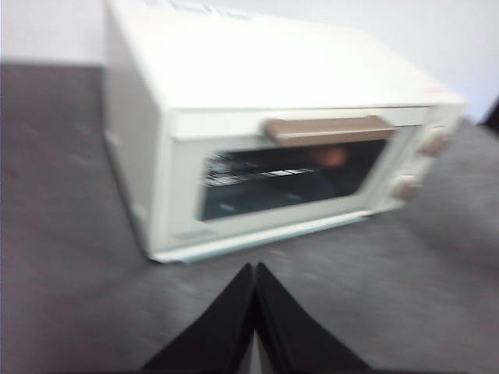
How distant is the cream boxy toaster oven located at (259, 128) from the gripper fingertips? About 18.6 cm.
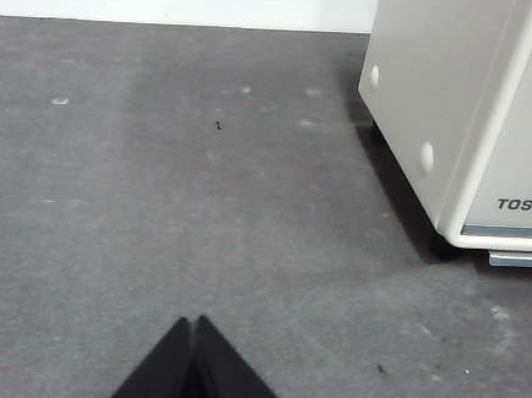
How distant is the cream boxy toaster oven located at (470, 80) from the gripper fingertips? About 22.2 cm.
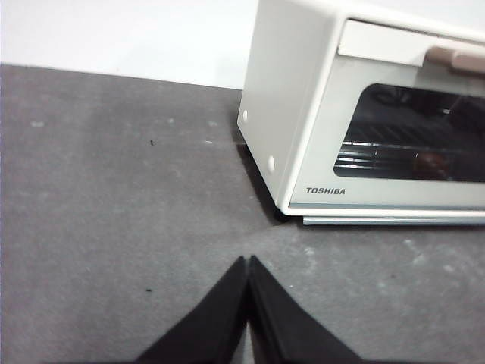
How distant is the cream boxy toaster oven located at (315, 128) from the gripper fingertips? About 18.3 cm.
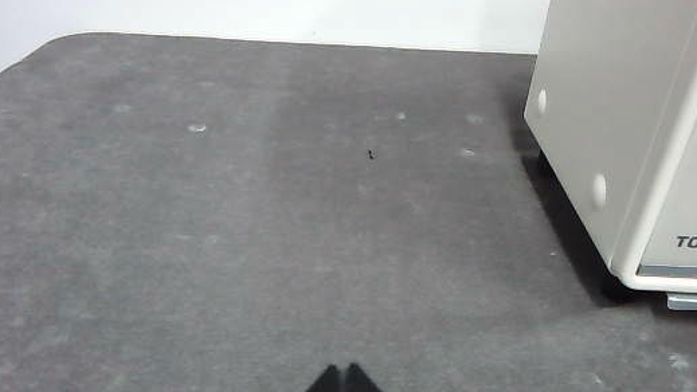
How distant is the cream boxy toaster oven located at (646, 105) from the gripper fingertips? About 22.3 cm.
